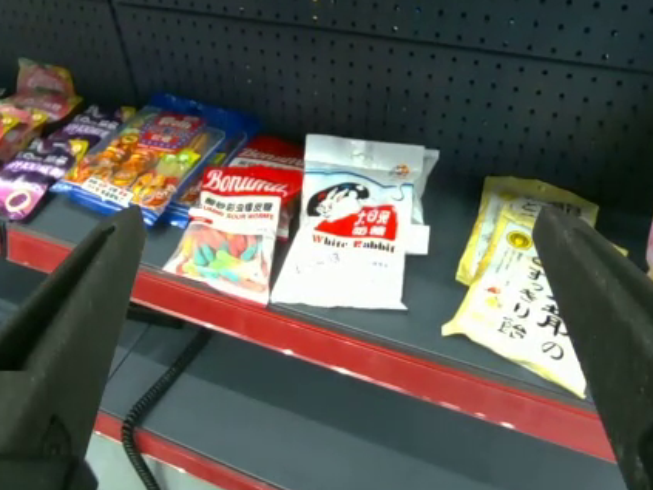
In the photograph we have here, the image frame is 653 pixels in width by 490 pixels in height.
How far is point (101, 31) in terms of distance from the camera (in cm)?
73.1

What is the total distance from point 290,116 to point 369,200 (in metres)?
0.219

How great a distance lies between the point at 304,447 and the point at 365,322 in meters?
0.416

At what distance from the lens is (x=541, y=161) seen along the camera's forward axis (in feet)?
2.118

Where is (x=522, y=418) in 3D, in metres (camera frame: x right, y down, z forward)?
(0.181, 0.161, 0.483)

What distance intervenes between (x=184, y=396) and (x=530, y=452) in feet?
1.906

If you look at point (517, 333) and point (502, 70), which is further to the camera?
point (502, 70)

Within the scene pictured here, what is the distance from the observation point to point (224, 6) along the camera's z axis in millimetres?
636

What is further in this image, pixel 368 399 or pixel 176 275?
pixel 368 399

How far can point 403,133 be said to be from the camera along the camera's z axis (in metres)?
0.683

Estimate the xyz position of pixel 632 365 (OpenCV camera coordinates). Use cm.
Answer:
(5.4, 2.1, 9.2)

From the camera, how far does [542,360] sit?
0.475 m

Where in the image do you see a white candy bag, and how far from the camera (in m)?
(337,265), 0.538 m

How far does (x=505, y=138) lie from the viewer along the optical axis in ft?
2.099

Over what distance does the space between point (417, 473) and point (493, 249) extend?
17.33 inches

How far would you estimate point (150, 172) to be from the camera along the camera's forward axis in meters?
0.634

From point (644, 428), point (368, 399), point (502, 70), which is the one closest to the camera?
point (644, 428)

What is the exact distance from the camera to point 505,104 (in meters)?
0.609
